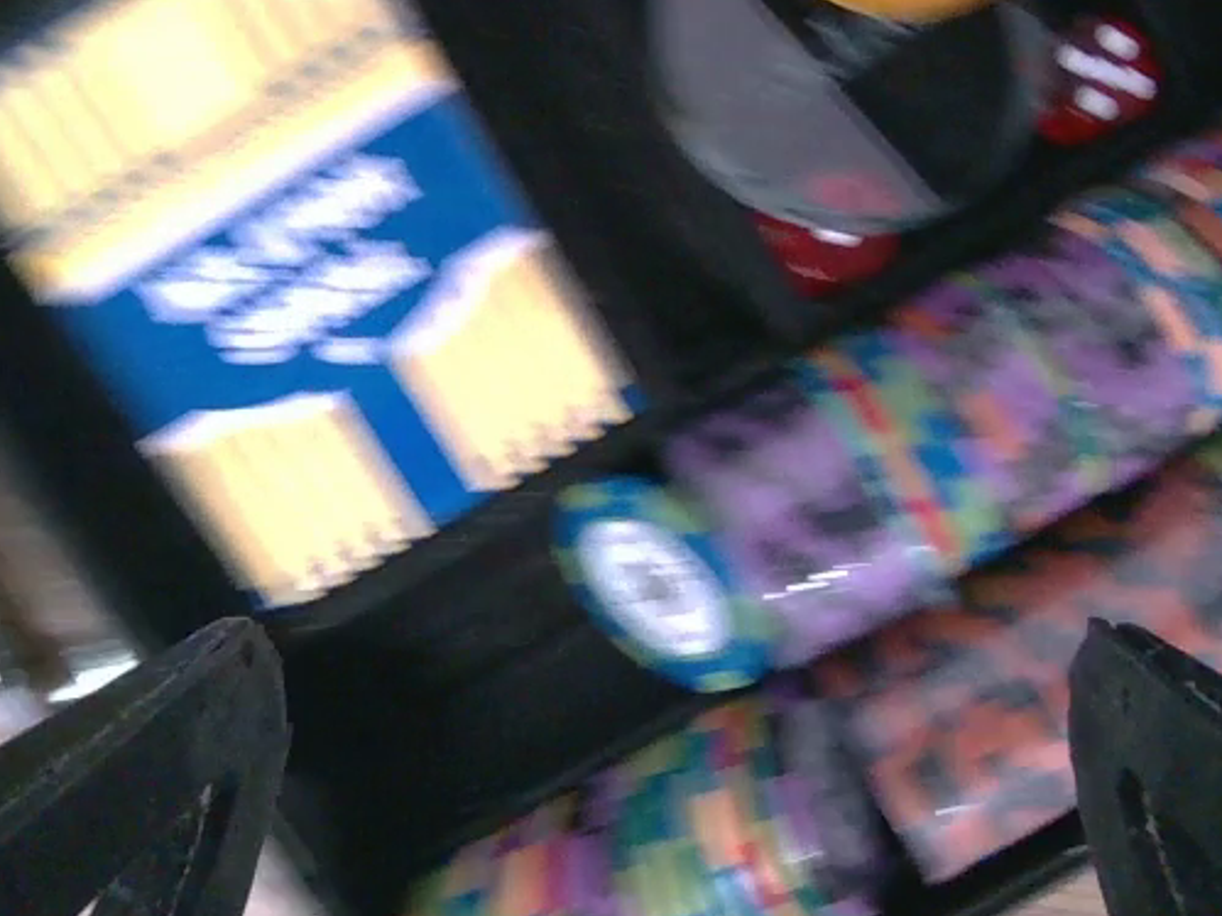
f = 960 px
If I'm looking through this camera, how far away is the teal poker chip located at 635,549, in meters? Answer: ~0.147 meters
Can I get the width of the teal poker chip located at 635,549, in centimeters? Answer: ~3.9 centimeters
